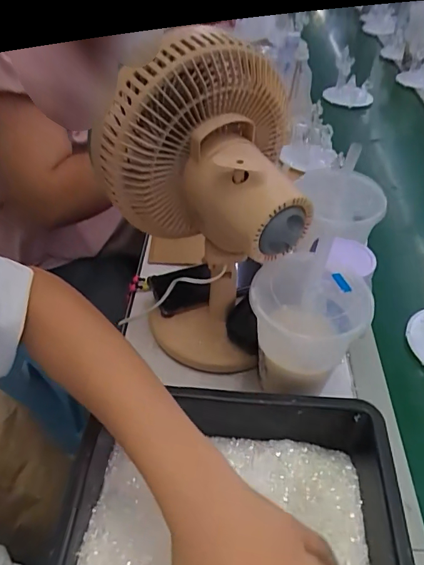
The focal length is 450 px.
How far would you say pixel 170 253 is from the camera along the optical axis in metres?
0.671

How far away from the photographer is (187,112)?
1.394 feet

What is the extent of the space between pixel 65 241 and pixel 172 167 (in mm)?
341

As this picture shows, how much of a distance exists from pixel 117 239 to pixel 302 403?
540 mm

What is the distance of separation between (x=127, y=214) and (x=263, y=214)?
16.6 centimetres

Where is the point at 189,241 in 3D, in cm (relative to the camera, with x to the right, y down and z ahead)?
(-3.1, -5.6, 62.3)

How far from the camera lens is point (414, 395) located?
63.7cm

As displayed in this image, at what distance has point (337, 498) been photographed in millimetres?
427

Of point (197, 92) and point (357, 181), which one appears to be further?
point (357, 181)

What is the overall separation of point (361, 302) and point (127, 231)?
0.506 m

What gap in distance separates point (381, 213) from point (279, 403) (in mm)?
265

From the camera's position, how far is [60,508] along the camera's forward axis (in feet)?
2.427

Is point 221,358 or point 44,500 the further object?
point 44,500

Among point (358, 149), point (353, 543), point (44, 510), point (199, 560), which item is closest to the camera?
point (199, 560)

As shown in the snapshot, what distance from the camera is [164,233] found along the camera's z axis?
50.6cm

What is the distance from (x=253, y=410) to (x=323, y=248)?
0.599ft

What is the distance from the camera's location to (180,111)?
1.376 ft

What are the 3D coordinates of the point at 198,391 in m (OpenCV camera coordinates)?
(-0.013, 0.107, 0.445)

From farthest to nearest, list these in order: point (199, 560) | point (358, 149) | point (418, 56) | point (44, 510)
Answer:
1. point (418, 56)
2. point (44, 510)
3. point (358, 149)
4. point (199, 560)

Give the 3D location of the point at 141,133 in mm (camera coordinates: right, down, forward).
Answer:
(-65, -137, 418)

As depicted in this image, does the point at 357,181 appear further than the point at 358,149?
Yes

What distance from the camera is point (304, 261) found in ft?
1.559

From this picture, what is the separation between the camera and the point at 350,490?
17.03 inches
